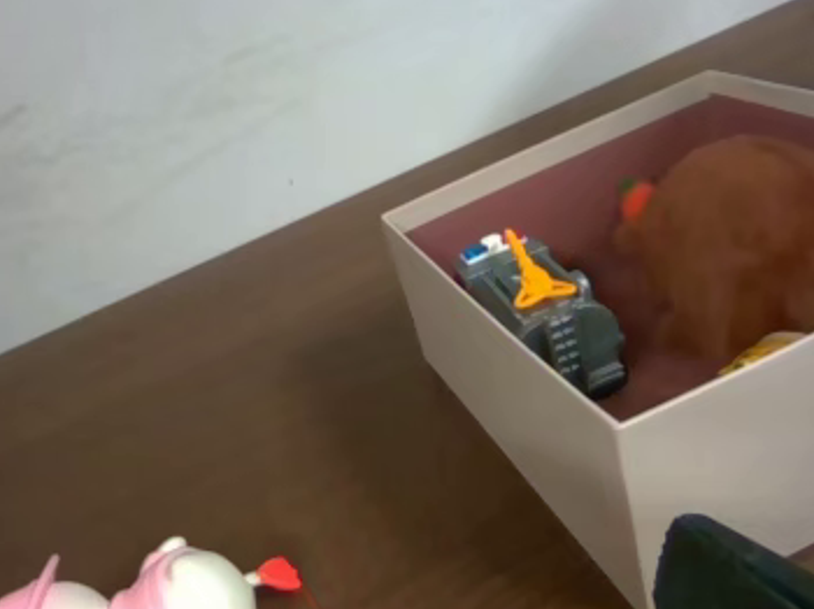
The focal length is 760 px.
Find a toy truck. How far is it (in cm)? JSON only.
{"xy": [547, 310], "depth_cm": 29.8}
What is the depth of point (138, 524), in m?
0.39
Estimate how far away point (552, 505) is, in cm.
30.4
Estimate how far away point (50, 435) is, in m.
0.49
